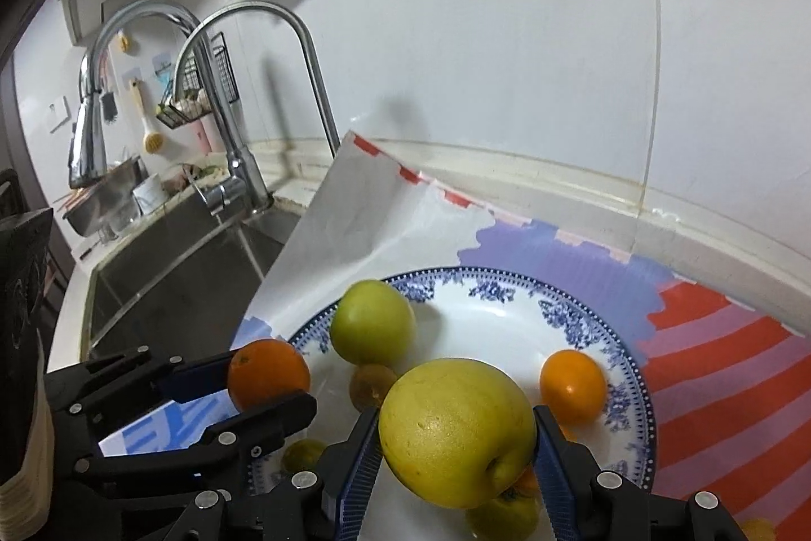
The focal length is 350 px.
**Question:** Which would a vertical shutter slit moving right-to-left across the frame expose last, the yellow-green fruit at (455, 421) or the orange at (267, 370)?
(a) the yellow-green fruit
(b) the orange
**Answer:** b

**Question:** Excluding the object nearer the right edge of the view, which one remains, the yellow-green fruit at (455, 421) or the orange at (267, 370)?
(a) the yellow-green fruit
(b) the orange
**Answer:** b

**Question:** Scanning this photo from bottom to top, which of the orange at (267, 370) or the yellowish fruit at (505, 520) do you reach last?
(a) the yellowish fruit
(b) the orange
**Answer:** b

